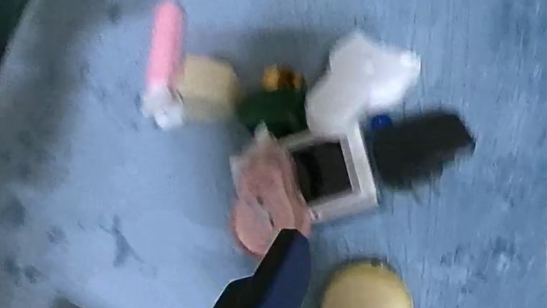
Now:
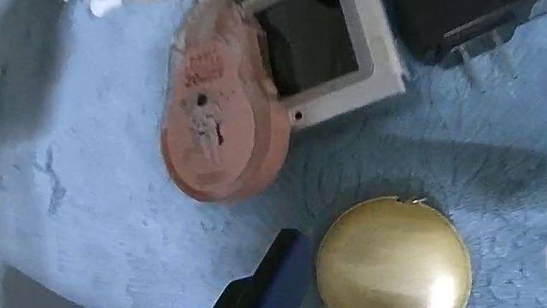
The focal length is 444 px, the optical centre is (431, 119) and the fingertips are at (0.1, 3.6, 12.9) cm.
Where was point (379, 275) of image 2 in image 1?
out of view
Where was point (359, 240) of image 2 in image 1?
[346, 287]
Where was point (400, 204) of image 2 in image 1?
[372, 268]
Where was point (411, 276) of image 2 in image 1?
out of view
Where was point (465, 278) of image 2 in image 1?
out of view
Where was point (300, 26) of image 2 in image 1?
[318, 163]
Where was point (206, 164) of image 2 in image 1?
[263, 239]
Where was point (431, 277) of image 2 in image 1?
out of view
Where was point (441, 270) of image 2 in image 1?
[395, 307]
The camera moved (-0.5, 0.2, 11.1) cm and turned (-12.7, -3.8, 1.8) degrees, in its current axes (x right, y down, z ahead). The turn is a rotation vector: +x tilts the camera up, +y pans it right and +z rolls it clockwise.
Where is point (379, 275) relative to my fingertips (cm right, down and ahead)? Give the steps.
Match in image 1: out of view, so can't triangulate
Estimated depth ≈ 13.7 cm
Right of the camera ≈ -1.7 cm
Down from the camera ≈ 5.1 cm
Offset = (right, down, depth) - fingertips = (-1.7, 5.1, 13.7) - (0.1, 3.6, 12.9) = (-1.8, 1.5, 0.8) cm
Would closing now pinch that exact spot? maybe
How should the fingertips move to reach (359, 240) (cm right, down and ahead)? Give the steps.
Match in image 1: (346, 287)
Lens distortion: too large to triangulate
Estimated depth ≈ 14.0 cm
Right of the camera ≈ -2.4 cm
Down from the camera ≈ 3.9 cm
Offset = (right, down, depth) - fingertips = (-2.4, 3.9, 14.0) - (0.1, 3.6, 12.9) = (-2.5, 0.3, 1.1) cm
Would closing now pinch that exact spot? maybe
